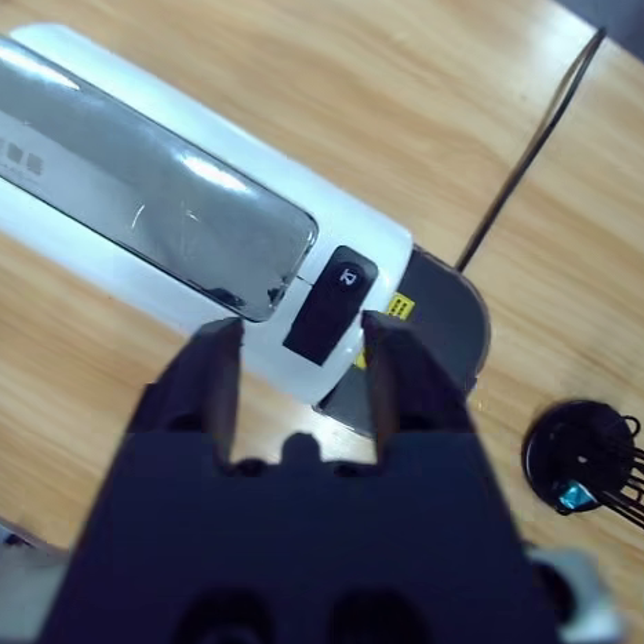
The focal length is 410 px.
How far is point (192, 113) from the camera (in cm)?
17.4
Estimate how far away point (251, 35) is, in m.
0.366
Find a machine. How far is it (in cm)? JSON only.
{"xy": [124, 171], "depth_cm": 16.1}
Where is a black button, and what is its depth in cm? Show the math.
Position in the image: (330, 304)
Opposite edges: (302, 355), (361, 257)
Apparent span = sqrt((361 - 302)^2 + (355 - 257)^2) = 114 px
Physical span: about 4.7 cm
Depth = focal length * physical span / apparent span = 410 * 4.7 / 114 = 16.9 cm
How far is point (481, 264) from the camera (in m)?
0.386
